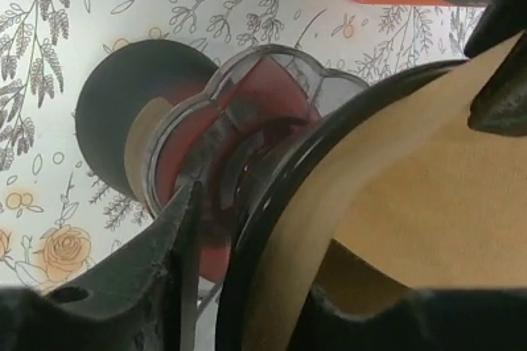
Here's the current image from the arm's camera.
Does the end effector need a leftward or rightward shift to align with the tan paper coffee filter at 495,211? Tell me briefly.
Answer: The tan paper coffee filter at 495,211? right.
